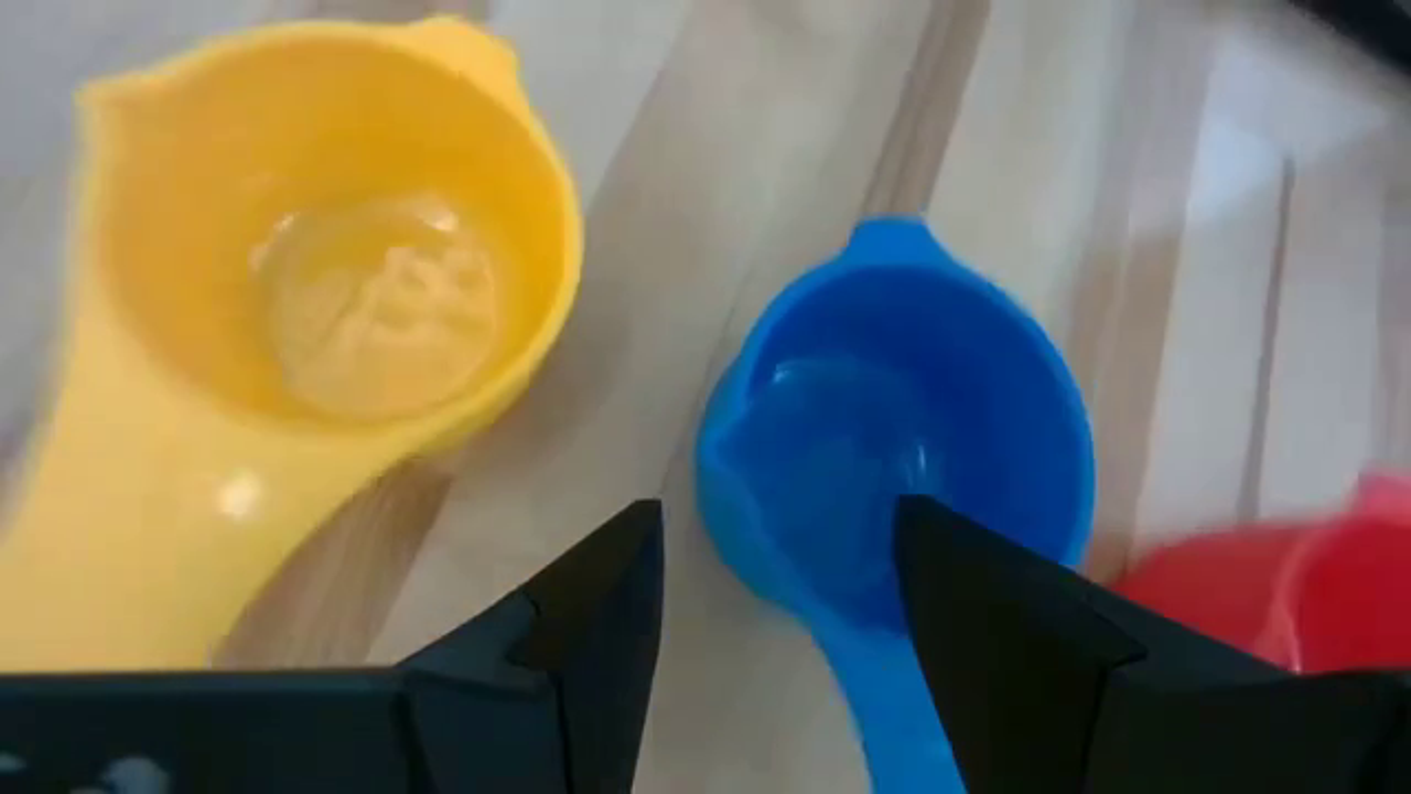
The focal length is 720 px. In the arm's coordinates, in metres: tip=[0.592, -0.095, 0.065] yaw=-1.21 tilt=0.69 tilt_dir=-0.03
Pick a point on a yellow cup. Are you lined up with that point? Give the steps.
Yellow cup: pixel (334, 312)
Spot straight below the gripper: (682, 556)
Gap right in the picture: about -0.077 m
Gap up in the picture: about 0.050 m
Picture right, in the arm's axes = (cos(yaw), sin(yaw)) = (cos(-1.21), sin(-1.21)) = (0.353, -0.936)
Picture up, in the arm's axes = (-sin(yaw), cos(yaw)) = (0.936, 0.353)
Move = gap right * picture right + gap up * picture up = -0.077 * (0.353, -0.936) + 0.050 * (0.936, 0.353) = (0.020, 0.090) m
New position = tip + move = (0.592, -0.095) + (0.020, 0.090) = (0.612, -0.005) m
Distance to move = sqrt(0.020^2 + 0.090^2) = 0.092 m
Lined up (within 0.02 m)? 0.092 >= 0.02, so no
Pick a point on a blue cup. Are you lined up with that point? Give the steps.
Blue cup: pixel (905, 466)
Spot straight below the gripper: (682, 556)
Gap right in the picture: about 0.057 m
Gap up in the picture: about 0.022 m
Picture right, in the arm's axes = (cos(yaw), sin(yaw)) = (cos(-1.21), sin(-1.21)) = (0.353, -0.936)
Picture up, in the arm's axes = (-sin(yaw), cos(yaw)) = (0.936, 0.353)
Move = gap right * picture right + gap up * picture up = 0.057 * (0.353, -0.936) + 0.022 * (0.936, 0.353) = (0.041, -0.046) m
New position = tip + move = (0.592, -0.095) + (0.041, -0.046) = (0.633, -0.141) m
Distance to move = sqrt(0.041^2 + (-0.046)^2) = 0.062 m
Lined up (within 0.02 m)? 0.062 >= 0.02, so no
